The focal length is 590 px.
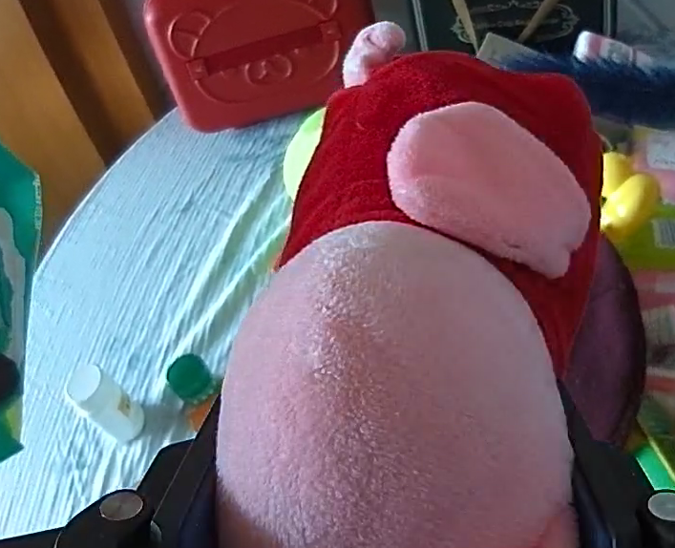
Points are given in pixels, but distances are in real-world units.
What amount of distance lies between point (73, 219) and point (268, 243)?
1.167ft

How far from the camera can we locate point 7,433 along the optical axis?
0.220 m

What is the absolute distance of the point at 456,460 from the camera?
0.267 ft

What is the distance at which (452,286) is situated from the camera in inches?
3.78

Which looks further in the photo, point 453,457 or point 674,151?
point 674,151

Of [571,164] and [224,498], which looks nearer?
[224,498]

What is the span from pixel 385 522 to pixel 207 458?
35 millimetres

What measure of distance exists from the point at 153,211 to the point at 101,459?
0.362 m

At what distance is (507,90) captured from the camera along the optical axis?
0.135m

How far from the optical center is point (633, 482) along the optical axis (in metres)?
0.084

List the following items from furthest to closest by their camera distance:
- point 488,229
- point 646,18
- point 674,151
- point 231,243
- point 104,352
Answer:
point 646,18 → point 231,243 → point 104,352 → point 674,151 → point 488,229

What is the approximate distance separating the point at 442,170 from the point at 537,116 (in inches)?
1.44

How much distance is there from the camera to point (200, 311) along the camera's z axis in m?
0.632

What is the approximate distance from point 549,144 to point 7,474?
64.3 centimetres

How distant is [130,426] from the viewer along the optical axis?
533 millimetres

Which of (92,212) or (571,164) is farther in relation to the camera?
(92,212)

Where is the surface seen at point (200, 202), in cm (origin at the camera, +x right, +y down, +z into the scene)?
(-18.1, -9.2, 76.1)

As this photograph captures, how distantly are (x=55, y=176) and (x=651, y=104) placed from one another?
104.8 centimetres

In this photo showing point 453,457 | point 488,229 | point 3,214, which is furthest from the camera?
point 3,214

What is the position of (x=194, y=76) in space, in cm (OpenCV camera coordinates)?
(-20.0, -26.6, 75.9)

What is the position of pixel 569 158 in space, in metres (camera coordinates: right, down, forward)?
(0.054, -0.027, 0.129)

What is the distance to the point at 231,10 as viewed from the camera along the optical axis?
69.7 cm

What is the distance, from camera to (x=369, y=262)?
3.89 inches
